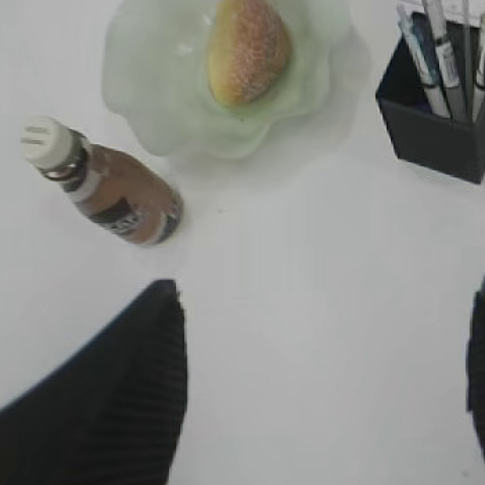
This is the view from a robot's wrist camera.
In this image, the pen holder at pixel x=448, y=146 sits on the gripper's right.
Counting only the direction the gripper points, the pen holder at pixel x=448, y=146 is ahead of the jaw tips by 34 centimeters.
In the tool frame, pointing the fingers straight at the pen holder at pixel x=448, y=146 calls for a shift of 10 centimeters to the right and 12 centimeters down.
